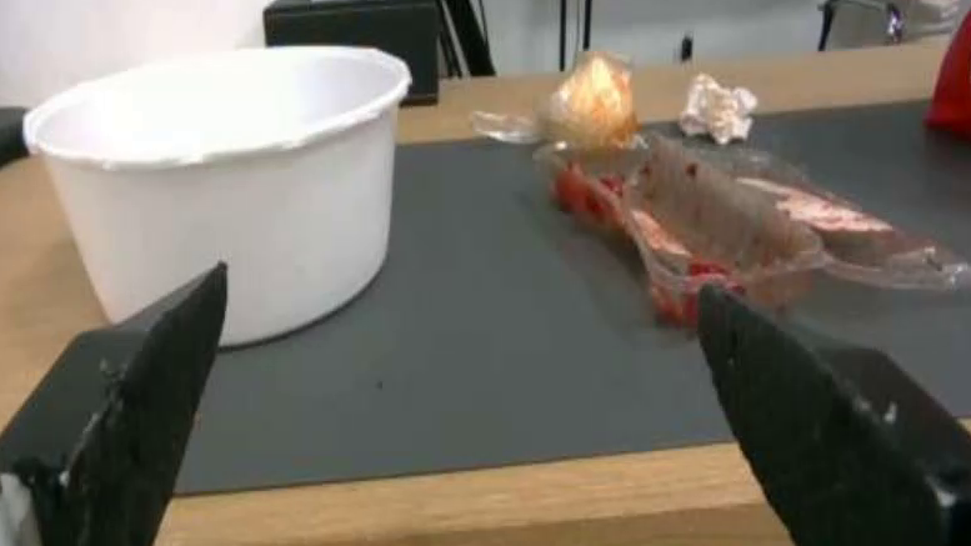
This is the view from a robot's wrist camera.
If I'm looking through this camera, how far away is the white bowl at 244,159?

11.2 inches

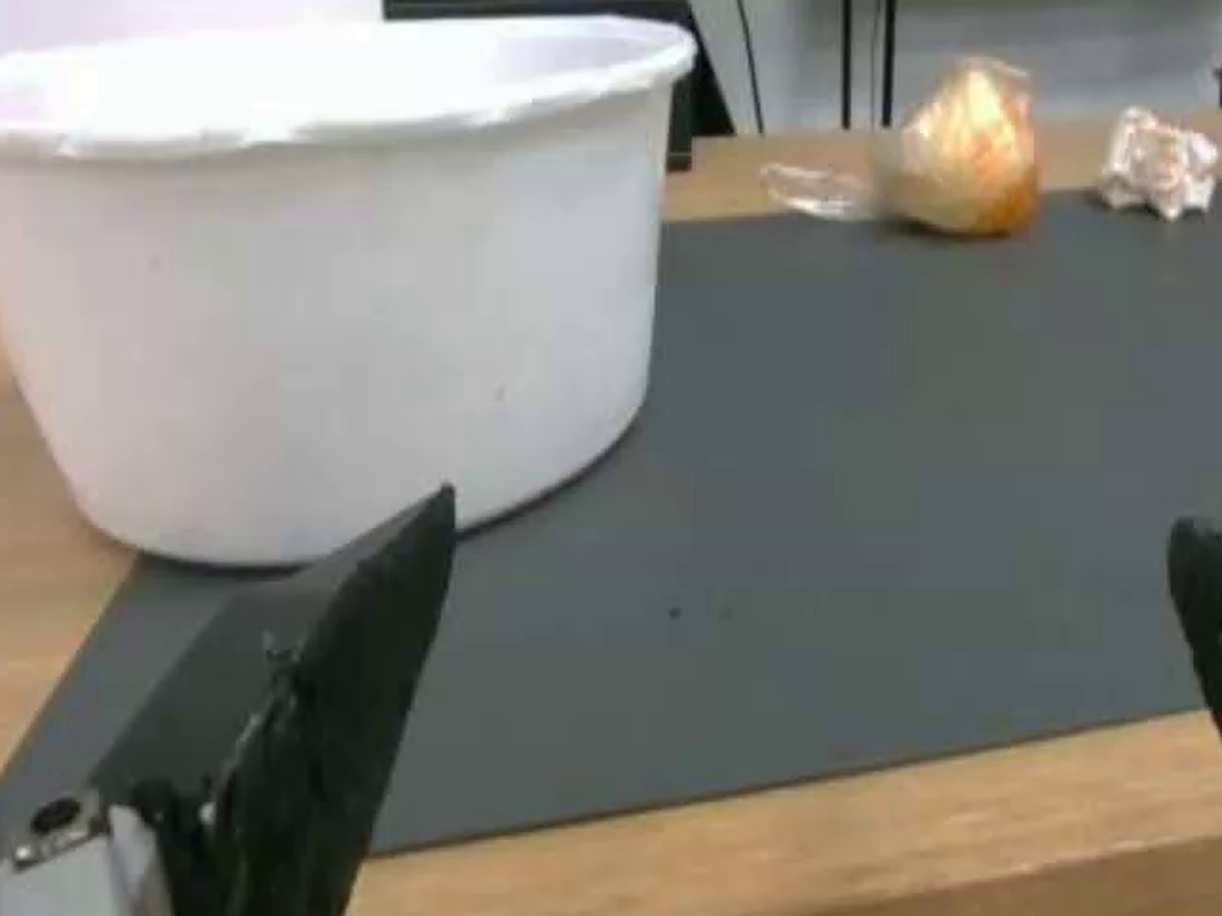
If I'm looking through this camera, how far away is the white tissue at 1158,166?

20.3 inches

